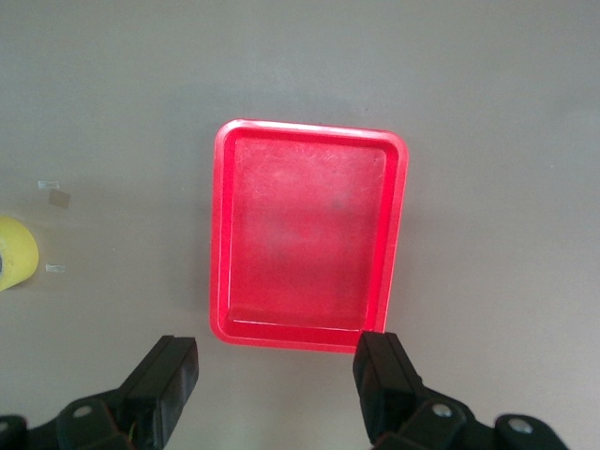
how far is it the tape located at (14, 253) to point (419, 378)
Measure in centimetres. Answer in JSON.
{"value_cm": 59.1}
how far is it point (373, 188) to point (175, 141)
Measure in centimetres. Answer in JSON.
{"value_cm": 29.4}
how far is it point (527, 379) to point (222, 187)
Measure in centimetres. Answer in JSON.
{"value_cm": 57.7}
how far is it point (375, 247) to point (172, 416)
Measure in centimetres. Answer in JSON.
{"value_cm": 43.2}
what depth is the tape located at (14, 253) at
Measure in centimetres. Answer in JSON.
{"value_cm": 51.6}
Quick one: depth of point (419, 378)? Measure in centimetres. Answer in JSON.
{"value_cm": 14.7}
